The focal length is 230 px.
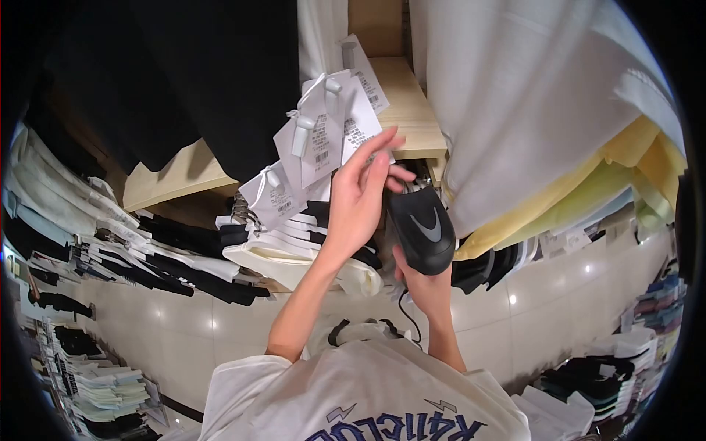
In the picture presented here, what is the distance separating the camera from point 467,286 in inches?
30.88

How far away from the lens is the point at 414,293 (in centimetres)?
27.8

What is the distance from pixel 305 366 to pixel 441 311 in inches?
9.44

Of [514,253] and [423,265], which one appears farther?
[514,253]

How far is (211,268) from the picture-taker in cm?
72.9

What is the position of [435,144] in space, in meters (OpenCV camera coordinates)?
(0.130, -0.125, 0.310)

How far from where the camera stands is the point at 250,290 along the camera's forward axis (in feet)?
3.329

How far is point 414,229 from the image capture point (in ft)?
0.788

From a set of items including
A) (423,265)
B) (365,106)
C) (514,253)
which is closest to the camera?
(423,265)

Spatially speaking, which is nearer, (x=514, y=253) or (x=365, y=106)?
(x=365, y=106)

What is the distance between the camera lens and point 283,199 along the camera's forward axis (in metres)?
0.299

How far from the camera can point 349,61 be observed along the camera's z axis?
25.7cm

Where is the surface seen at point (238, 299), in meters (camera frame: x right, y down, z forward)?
(-0.529, 0.345, 0.939)

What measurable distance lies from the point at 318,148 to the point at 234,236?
456 mm

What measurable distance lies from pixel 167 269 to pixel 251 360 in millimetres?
706

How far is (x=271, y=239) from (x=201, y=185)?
20.9 centimetres

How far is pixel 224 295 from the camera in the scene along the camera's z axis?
83.1 cm

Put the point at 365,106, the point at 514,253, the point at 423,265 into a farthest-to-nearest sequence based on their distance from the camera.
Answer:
the point at 514,253 > the point at 365,106 > the point at 423,265

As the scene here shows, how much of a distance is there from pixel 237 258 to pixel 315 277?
1.599 feet

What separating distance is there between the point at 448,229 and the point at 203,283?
868mm

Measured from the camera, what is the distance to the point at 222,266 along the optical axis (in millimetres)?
776

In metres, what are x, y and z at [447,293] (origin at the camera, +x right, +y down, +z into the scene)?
(0.132, 0.091, 0.276)
